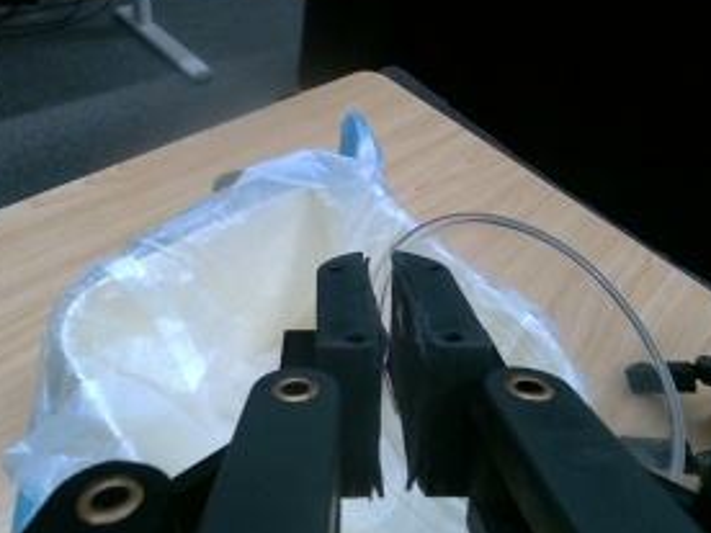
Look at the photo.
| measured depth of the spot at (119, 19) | 73.4 inches |
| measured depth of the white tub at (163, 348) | 9.5 inches |
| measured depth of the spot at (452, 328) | 3.4 inches |
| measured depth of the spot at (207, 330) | 10.1 inches |
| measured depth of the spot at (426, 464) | 3.3 inches |
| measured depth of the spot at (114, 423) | 7.0 inches |
